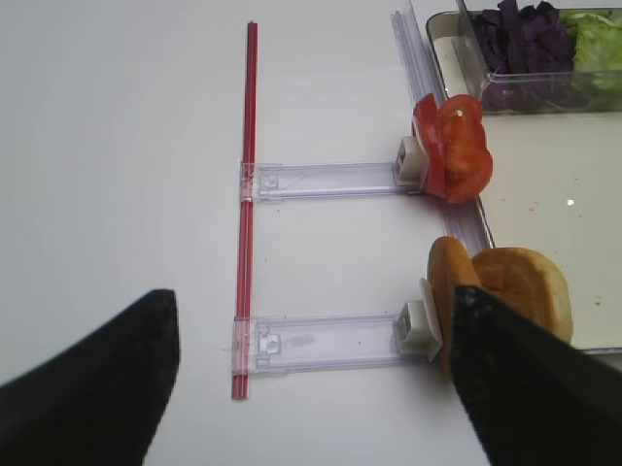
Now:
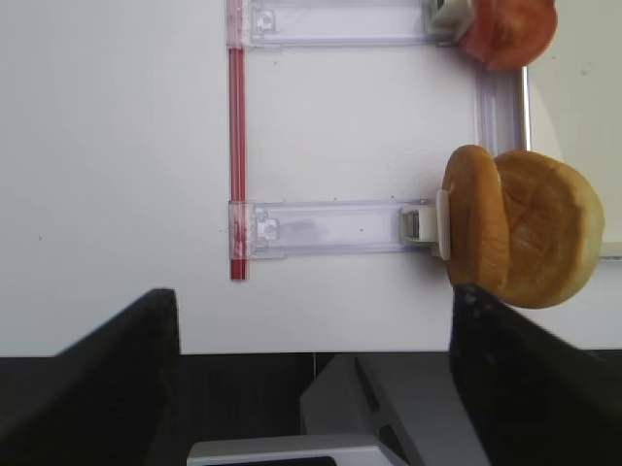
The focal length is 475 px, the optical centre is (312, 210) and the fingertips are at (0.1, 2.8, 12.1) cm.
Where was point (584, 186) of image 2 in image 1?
[540, 257]
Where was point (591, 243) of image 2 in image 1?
[560, 300]
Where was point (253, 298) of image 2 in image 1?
[252, 417]
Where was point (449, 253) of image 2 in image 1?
[440, 336]
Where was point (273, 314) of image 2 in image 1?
[273, 435]
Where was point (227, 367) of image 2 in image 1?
out of view
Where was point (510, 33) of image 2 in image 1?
[460, 173]
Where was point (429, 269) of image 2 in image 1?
[430, 382]
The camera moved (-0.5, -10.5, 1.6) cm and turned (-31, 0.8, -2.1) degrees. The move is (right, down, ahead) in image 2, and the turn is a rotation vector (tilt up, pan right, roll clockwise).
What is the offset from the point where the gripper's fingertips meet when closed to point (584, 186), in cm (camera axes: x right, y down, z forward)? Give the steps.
In image 1: (540, 257)
Lens distortion: small
Without the rotation = (540, 257) rotated by (31, -0.8, 2.1) degrees = (556, -5)
Parallax in y = -5 - 186 = -191 px
Pixels from centre = -5 - 210 = -215 px
Depth = (focal length * move down - pixels from centre * move ahead) / parallax = (475 * (-10.5) - (-215) * 1.6) / (-191) = (-4987.5 - (-344)) / (-191) = -4643.5 / (-191) = 24.3 cm
Right of the camera = (x - centre x) * depth / focal length = (584 - 312) * 24.3 / 475 = 13.9 cm
Down from the camera = (y - centre y) * depth / focal length = (186 - 210) * 24.3 / 475 = -1.2 cm
Offset = (right, down, depth) - fingertips = (13.9, -1.2, 24.3) - (0.1, 2.8, 12.1) = (13.8, -4.0, 12.2) cm
Is that point where the fingertips would close? no
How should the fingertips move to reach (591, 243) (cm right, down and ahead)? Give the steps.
In image 1: (560, 300)
Lens distortion: small
Without the rotation = (560, 300) rotated by (31, -0.8, 2.1) degrees = (563, 45)
Parallax in y = 45 - 243 = -198 px
Pixels from centre = 45 - 210 = -165 px
Depth = (focal length * move down - pixels from centre * move ahead) / parallax = (475 * (-10.5) - (-165) * 1.6) / (-198) = (-4987.5 - (-264)) / (-198) = -4723.5 / (-198) = 23.9 cm
Right of the camera ≈ 13.9 cm
Down from the camera ≈ 1.6 cm
Offset = (right, down, depth) - fingertips = (13.9, 1.6, 23.9) - (0.1, 2.8, 12.1) = (13.8, -1.2, 11.8) cm
Is that point where the fingertips would close? no
